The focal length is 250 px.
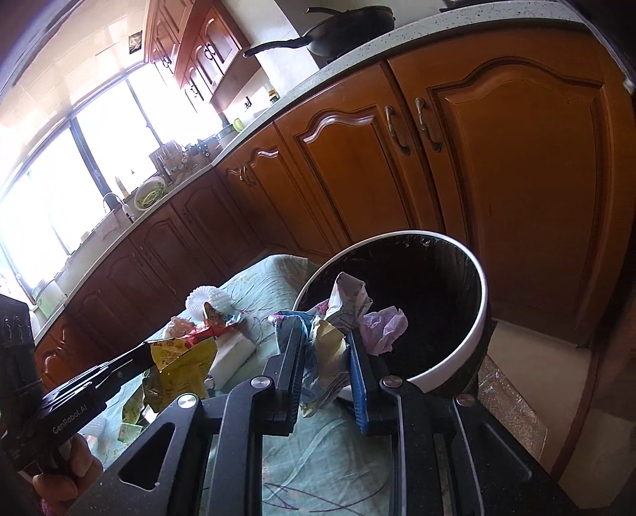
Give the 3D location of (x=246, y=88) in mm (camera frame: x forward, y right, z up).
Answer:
(1403, -577, 1392)

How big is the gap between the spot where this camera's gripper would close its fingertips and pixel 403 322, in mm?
48

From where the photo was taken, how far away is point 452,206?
1.519 feet

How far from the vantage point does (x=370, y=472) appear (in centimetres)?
13.8

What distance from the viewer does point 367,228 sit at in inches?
29.44

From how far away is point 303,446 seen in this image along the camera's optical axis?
0.166 meters

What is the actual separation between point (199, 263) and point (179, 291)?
0.761 feet

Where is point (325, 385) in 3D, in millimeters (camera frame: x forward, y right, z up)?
(119, 1, -60)

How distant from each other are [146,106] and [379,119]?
2298 millimetres

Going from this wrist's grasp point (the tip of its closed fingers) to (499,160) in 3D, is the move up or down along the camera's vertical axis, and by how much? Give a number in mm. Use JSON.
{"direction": "up", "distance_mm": 231}

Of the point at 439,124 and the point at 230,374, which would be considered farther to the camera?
the point at 439,124

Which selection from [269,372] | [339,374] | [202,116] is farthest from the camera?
[202,116]

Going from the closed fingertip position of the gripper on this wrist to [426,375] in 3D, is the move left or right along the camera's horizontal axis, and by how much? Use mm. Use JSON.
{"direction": "right", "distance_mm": 70}

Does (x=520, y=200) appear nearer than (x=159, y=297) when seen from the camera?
Yes

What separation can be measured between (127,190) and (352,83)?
1.940 metres

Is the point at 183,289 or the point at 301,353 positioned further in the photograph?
the point at 183,289

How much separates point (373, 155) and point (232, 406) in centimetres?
57.1

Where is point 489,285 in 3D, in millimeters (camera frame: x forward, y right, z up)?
(521, 425, -35)

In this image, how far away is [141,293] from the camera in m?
1.245

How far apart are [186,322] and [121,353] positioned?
4.905 feet

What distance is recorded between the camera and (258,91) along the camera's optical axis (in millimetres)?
1355

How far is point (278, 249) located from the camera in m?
1.546

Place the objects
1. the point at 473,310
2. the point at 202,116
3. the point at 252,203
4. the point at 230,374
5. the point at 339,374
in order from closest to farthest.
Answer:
the point at 339,374
the point at 473,310
the point at 230,374
the point at 252,203
the point at 202,116

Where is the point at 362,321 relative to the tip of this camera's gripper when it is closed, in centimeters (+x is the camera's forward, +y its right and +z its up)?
(0.3, 2.1, 0.9)

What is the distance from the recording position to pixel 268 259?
48.5 cm

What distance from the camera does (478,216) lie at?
0.430 m

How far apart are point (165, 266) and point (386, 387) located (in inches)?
63.34
